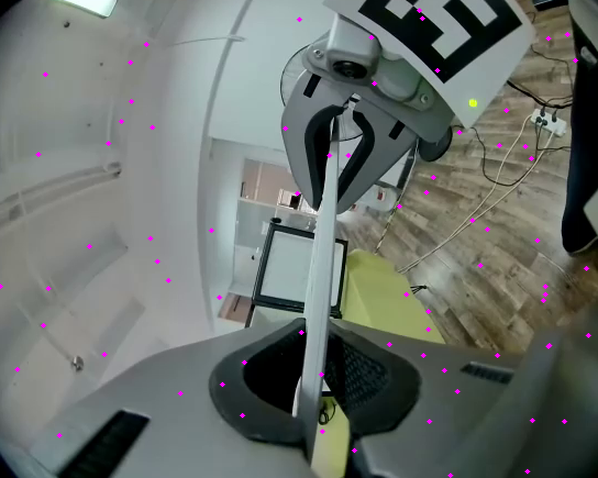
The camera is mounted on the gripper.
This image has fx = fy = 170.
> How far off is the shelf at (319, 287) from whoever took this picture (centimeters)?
9.5
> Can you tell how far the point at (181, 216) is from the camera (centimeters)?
177.4
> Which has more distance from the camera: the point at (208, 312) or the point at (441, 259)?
point at (208, 312)
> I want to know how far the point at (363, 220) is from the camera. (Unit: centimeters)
240.8
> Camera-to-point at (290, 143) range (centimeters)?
12.1
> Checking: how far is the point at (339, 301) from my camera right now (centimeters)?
80.2
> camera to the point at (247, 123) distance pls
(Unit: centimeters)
140.8
